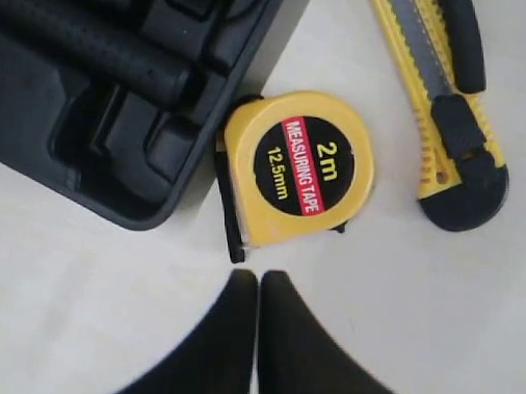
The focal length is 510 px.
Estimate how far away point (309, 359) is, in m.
0.078
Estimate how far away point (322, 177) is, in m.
0.207
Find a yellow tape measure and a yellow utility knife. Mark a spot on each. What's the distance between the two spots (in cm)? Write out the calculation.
Yellow tape measure: pixel (299, 156), depth ~ 20.8 cm
Yellow utility knife: pixel (463, 190), depth ~ 21.1 cm
Gap in the image plane ~ 6.9 cm
Depth gap = 21.1 - 20.8 = 0.3 cm
Distance = sqrt(gap in the image plane**2 + depth gap**2) = sqrt(6.9**2 + 0.3**2) = 6.9 cm
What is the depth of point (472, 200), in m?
0.211
